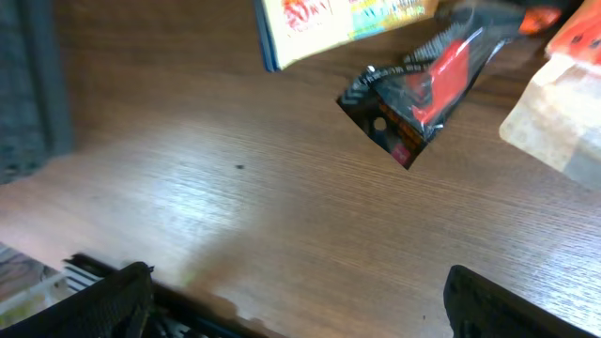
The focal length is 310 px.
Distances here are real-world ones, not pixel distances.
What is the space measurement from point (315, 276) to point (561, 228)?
0.214 metres

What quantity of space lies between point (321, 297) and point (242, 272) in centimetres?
9.9

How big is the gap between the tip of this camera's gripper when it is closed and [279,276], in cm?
26.2

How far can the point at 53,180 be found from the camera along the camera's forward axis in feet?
1.536

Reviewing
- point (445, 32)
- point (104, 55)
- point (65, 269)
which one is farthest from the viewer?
point (65, 269)

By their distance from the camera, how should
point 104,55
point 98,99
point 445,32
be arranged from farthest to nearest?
1. point 98,99
2. point 104,55
3. point 445,32

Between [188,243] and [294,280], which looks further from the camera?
[188,243]

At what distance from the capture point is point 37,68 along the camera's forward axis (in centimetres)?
36.3

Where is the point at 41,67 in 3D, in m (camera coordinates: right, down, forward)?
(-0.312, -0.123, 0.368)

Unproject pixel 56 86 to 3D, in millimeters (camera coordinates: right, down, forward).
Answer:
(-310, -104, 388)

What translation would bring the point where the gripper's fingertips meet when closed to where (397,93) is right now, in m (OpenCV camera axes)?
(0.071, -0.088, 0.122)

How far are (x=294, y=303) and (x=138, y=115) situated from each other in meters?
0.284

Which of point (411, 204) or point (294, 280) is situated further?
point (294, 280)

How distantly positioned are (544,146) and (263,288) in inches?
11.81

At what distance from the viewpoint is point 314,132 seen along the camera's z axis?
0.908ft

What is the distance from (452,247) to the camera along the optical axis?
0.256 m

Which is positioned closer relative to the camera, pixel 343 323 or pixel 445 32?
pixel 445 32

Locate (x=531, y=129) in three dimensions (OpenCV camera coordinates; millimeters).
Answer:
(147, -24, 189)

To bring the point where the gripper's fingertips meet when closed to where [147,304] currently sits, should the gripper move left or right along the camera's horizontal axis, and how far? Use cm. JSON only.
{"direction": "left", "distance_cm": 4.6}

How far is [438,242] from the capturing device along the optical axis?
10.23 inches

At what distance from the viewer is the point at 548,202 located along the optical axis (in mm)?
220

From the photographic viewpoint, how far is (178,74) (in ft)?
1.046

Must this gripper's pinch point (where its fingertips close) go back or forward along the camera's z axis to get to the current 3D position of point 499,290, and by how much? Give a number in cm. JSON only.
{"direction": "back", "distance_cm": 2.1}

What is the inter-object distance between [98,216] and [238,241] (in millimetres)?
247

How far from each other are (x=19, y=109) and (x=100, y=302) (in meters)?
0.413

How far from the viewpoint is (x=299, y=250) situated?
1.051 ft

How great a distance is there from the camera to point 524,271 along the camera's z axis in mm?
239
